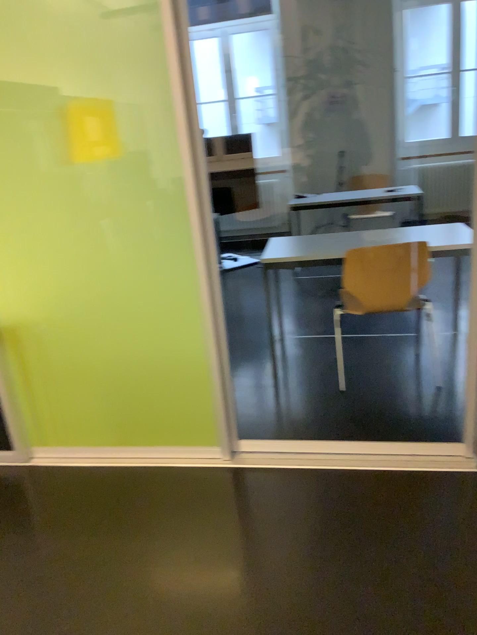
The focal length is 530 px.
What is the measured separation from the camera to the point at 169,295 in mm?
2217

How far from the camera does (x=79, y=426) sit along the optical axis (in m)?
2.51

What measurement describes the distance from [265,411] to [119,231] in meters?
1.23

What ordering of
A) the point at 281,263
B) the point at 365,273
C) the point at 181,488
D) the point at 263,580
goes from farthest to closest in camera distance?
the point at 281,263 > the point at 365,273 > the point at 181,488 > the point at 263,580

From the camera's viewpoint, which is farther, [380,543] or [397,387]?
[397,387]

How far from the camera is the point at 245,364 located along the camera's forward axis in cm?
340

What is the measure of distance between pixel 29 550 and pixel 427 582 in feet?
4.68

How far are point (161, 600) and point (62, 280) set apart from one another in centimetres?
131

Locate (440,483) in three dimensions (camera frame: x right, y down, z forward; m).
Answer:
(0.82, 0.70, 2.13)

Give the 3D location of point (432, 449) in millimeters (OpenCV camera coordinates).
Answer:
(841, 598, 2283)

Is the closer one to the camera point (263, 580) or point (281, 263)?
point (263, 580)

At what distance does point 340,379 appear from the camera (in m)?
3.07

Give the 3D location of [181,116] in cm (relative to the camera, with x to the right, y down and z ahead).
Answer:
(-21, -72, 196)

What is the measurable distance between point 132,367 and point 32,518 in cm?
73

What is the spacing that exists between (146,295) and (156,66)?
2.89 feet

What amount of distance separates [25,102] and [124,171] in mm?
457

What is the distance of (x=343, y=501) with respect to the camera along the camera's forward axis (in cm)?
208

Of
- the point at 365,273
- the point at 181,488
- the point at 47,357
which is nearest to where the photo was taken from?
the point at 181,488

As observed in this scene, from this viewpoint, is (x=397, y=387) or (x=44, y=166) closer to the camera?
(x=44, y=166)

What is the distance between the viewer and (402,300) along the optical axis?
2799 mm

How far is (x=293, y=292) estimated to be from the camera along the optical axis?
4.68 metres

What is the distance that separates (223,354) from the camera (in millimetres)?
2305

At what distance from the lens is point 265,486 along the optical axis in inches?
87.3
